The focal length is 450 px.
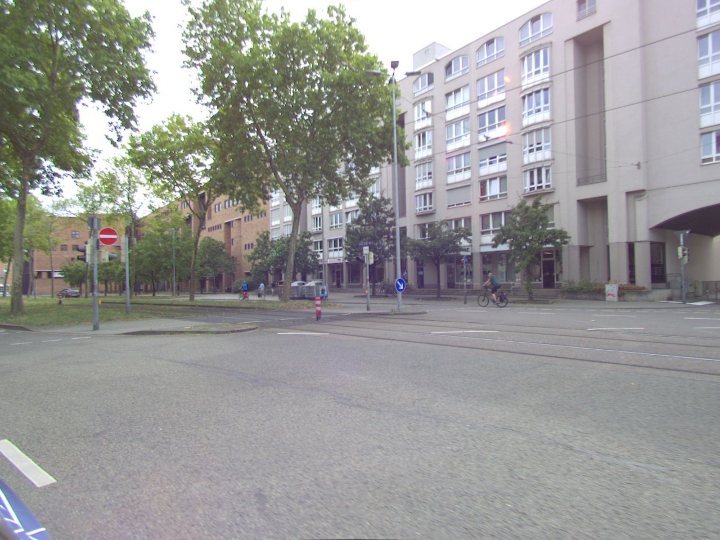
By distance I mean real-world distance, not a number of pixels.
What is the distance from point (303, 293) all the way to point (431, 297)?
11.3 metres

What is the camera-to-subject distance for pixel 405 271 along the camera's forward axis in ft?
150

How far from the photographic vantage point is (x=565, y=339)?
10.5m

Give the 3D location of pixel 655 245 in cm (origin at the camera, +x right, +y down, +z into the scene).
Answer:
(1933, -159, 2951)

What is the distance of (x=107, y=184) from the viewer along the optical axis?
133ft

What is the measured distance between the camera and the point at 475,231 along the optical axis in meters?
36.6

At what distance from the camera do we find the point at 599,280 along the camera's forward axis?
30.9m

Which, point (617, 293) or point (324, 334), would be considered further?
point (617, 293)

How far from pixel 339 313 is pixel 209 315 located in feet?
22.1

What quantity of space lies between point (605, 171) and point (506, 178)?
6.58 meters

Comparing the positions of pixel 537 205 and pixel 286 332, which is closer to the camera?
pixel 286 332

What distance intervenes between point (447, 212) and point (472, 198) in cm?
273

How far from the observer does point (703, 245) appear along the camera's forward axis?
33.4 m

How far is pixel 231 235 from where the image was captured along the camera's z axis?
250 feet

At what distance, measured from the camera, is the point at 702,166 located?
82.6 ft

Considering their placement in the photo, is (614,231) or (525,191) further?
(525,191)

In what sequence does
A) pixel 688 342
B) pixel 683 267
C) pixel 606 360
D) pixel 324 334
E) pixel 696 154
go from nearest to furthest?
pixel 606 360
pixel 688 342
pixel 324 334
pixel 696 154
pixel 683 267

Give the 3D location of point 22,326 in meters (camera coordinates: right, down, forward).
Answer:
(-12.65, 2.07, 16.72)

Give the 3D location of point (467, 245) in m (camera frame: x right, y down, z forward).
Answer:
(8.97, -1.95, 37.49)

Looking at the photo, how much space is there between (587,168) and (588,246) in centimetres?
536

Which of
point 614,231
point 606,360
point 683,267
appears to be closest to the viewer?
point 606,360

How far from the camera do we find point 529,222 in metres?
27.7

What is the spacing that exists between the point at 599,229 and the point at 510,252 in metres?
6.12
